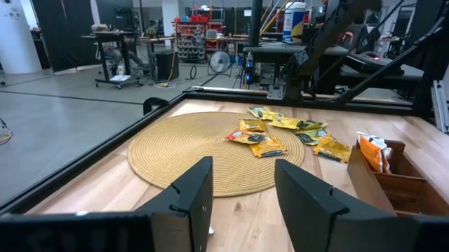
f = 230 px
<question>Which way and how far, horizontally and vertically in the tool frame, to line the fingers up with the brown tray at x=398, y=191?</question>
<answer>Right by 228 mm; down by 135 mm</answer>
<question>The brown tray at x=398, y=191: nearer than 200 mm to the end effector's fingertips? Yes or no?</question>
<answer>No</answer>
